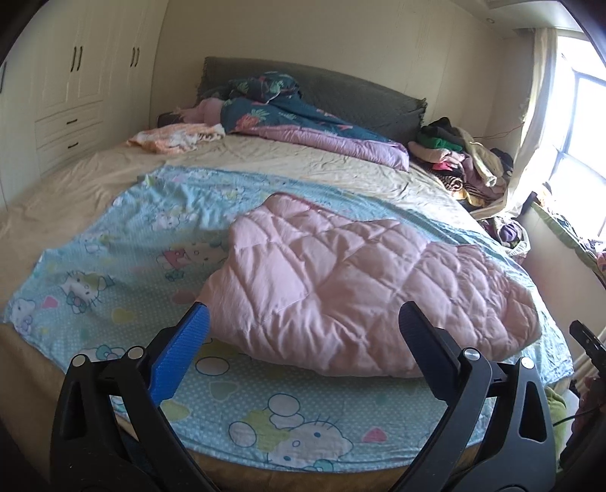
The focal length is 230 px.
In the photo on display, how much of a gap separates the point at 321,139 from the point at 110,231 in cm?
119.5

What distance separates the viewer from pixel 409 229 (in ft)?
1.305

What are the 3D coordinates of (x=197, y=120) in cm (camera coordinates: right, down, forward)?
(-73.9, -85.0, 136.6)

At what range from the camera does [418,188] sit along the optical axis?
1093 millimetres

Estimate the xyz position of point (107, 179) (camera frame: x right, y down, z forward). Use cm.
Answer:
(-63.2, -19.9, 54.1)

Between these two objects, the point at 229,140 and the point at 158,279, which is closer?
the point at 158,279

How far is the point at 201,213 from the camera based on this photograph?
489 mm

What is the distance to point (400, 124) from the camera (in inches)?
73.99

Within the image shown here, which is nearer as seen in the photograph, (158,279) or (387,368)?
(387,368)

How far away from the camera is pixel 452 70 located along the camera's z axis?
5.425 ft

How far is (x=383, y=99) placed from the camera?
1.810 m

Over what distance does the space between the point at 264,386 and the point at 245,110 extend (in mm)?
1456

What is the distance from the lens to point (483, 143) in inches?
68.92

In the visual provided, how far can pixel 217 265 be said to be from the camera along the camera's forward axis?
364mm

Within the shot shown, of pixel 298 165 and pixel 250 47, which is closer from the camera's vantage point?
pixel 298 165

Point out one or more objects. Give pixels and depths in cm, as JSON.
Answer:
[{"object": "light blue cartoon-cat sheet", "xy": [114, 273], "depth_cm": 28.2}, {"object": "pink quilted jacket", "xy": [341, 295], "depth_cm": 24.1}, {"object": "dark floral duvet", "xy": [288, 114], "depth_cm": 133.7}]

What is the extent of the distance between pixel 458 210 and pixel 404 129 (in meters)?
1.302

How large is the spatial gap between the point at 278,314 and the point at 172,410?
0.166m
